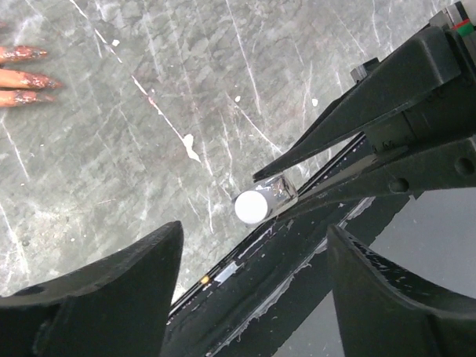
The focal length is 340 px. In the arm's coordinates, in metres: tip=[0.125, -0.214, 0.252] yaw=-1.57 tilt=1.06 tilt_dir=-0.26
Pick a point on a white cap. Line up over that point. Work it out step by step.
White cap: pixel (252, 208)
Going straight down, the gripper lands at: (172, 229)
Gap right in the image ≈ 0.000 m
Gap up in the image ≈ 0.010 m
Image right, in the arm's axes = (cos(yaw), sin(yaw)) = (cos(-1.57), sin(-1.57)) = (0.001, -1.000)
Image up, in the arm's axes = (-sin(yaw), cos(yaw)) = (1.000, 0.001)
Move = gap right · image right + gap up · image up = 0.000 · (0.001, -1.000) + 0.010 · (1.000, 0.001) = (0.010, 0.000) m
New position = tip + move = (0.125, -0.214) + (0.010, 0.000) = (0.135, -0.214) m
Distance to move = √(0.010² + 0.000²) = 0.010 m
Lined up already (within 0.02 m)? 0.010 < 0.02, so yes
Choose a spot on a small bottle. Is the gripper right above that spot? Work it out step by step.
Small bottle: pixel (270, 196)
Going straight down, the gripper lands at: (172, 229)
Gap right in the image ≈ 0.014 m
Gap up in the image ≈ 0.017 m
Image right, in the arm's axes = (cos(yaw), sin(yaw)) = (cos(-1.57), sin(-1.57)) = (0.001, -1.000)
Image up, in the arm's axes = (-sin(yaw), cos(yaw)) = (1.000, 0.001)
Move = gap right · image right + gap up · image up = 0.014 · (0.001, -1.000) + 0.017 · (1.000, 0.001) = (0.017, -0.014) m
New position = tip + move = (0.125, -0.214) + (0.017, -0.014) = (0.142, -0.228) m
Distance to move = √(0.017² + (-0.014)²) = 0.022 m
Lined up (within 0.02 m)? 0.022 ≥ 0.02, so no
